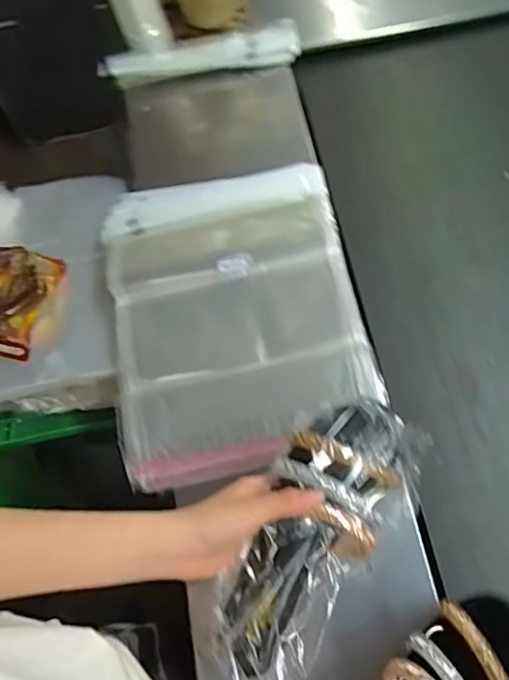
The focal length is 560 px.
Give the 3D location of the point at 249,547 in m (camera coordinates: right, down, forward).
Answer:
(-0.004, 0.174, 0.472)

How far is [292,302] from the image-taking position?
2.137ft

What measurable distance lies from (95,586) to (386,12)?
3.089ft

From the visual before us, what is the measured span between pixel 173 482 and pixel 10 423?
27.0 centimetres

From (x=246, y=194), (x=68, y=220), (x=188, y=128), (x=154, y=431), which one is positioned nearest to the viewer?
(x=154, y=431)

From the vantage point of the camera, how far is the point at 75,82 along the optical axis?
169.1cm

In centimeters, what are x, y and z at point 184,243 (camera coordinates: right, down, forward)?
(-8.3, -11.7, 70.4)

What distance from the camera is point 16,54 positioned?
159.4cm

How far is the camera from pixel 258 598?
436 mm

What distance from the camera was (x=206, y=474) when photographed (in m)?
0.59

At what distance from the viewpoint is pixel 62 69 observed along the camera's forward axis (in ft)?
5.41

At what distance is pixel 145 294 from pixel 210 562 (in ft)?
1.15

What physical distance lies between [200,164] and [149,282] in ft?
1.20

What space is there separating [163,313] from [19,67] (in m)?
1.30

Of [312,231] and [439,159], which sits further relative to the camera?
[439,159]

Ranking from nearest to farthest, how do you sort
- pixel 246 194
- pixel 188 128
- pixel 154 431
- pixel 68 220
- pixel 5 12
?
pixel 154 431
pixel 246 194
pixel 68 220
pixel 188 128
pixel 5 12

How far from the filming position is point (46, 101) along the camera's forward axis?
5.665 ft

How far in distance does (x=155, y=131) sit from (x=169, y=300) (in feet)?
1.17

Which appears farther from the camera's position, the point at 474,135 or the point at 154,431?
the point at 474,135

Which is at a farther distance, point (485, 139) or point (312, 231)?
point (485, 139)

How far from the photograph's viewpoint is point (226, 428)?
0.60 metres

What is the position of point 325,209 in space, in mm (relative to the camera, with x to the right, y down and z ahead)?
(88, -158, 684)

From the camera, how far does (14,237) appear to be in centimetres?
80.4
